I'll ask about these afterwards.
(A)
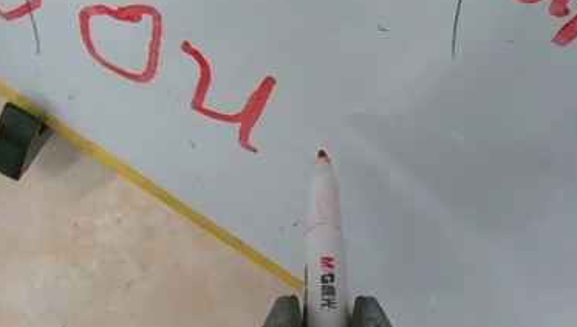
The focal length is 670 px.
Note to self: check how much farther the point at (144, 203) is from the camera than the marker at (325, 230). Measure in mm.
133 mm.

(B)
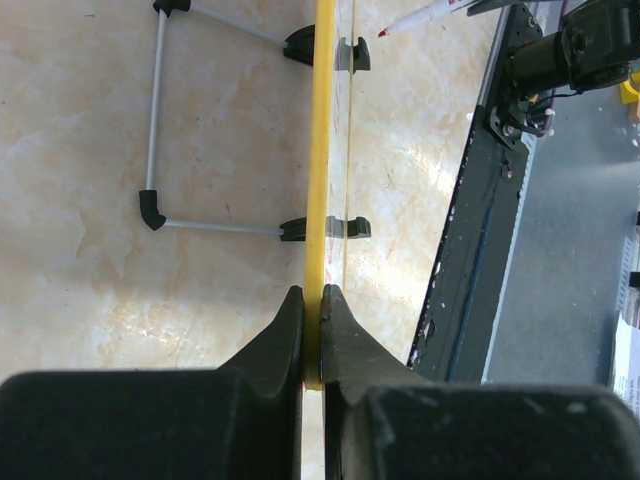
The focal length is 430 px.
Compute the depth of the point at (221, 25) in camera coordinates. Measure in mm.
310 mm.

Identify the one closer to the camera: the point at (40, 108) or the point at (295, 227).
The point at (40, 108).

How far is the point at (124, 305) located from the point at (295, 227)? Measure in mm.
133 mm.

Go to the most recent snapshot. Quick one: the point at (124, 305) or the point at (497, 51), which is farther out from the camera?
The point at (497, 51).

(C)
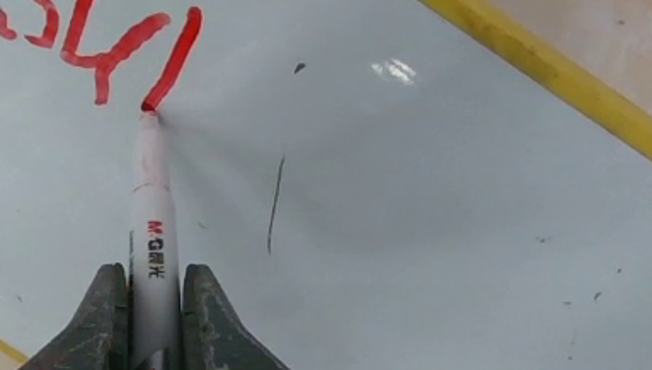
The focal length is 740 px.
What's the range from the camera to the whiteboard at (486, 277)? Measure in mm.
186 mm.

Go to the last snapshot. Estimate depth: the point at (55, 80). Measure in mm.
185 mm.

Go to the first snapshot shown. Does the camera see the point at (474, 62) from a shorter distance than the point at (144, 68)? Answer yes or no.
Yes.

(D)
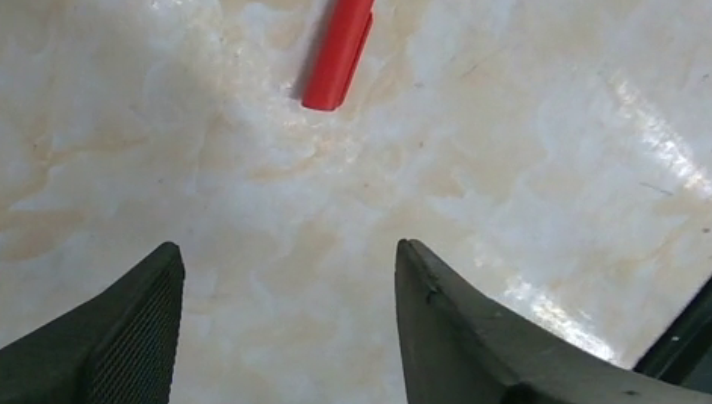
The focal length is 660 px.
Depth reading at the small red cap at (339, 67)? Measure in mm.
209 mm.

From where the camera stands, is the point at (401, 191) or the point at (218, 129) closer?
The point at (218, 129).

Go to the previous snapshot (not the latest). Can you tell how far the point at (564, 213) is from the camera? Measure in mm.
170 mm.

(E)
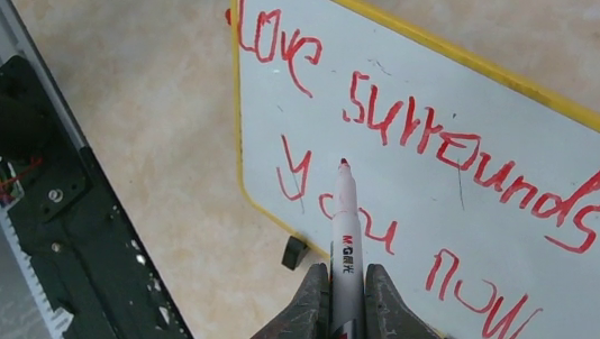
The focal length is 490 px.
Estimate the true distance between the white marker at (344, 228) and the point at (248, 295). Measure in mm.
312 mm.

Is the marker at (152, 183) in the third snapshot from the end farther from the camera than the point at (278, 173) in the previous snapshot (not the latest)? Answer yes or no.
No.

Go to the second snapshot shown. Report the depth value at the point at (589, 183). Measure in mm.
695 mm.

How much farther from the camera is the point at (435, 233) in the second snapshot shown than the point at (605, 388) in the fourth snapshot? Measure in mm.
384 mm.

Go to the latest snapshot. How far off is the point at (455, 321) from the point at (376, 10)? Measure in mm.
212 mm.

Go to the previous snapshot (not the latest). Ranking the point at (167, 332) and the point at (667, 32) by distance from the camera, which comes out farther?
The point at (667, 32).

